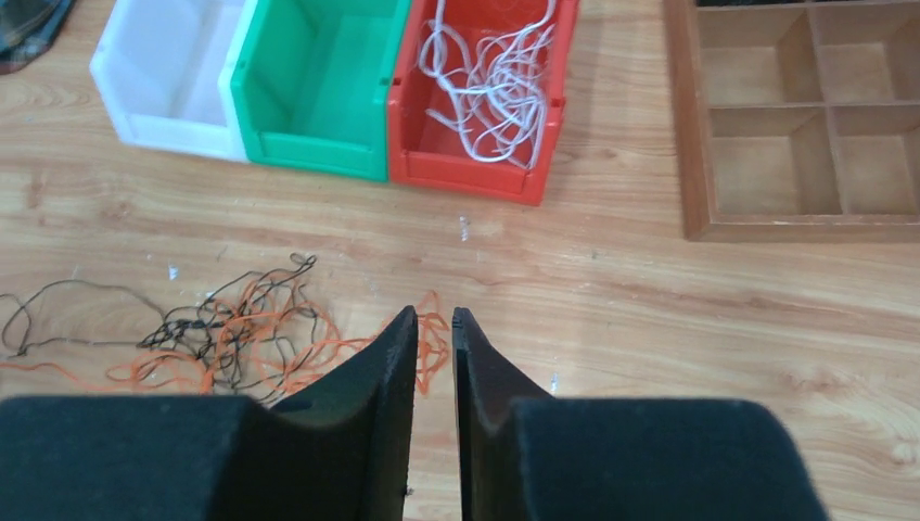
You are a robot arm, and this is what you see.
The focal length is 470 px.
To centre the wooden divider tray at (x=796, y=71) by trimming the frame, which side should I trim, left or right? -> Left.
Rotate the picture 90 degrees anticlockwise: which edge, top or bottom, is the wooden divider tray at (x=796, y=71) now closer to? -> Top.
